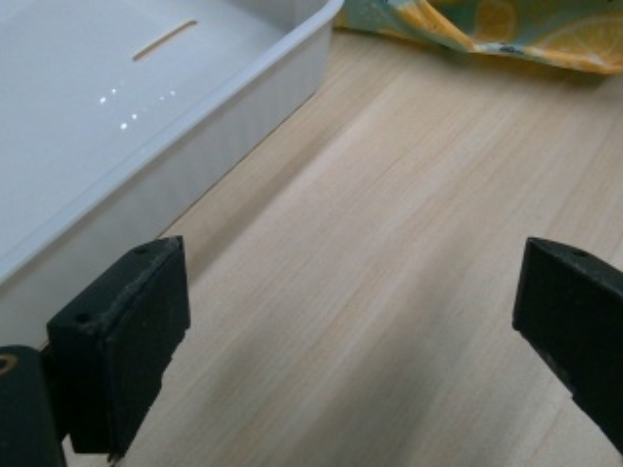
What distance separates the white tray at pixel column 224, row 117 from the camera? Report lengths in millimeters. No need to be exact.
approx. 127 mm
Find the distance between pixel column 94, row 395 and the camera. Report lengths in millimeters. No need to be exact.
approx. 62 mm
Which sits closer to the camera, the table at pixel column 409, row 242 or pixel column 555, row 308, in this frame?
pixel column 555, row 308
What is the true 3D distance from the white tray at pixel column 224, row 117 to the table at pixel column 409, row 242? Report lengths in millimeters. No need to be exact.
approx. 72 mm
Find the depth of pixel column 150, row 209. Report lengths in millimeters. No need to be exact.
approx. 126 mm
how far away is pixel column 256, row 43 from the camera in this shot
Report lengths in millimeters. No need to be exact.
approx. 184 mm
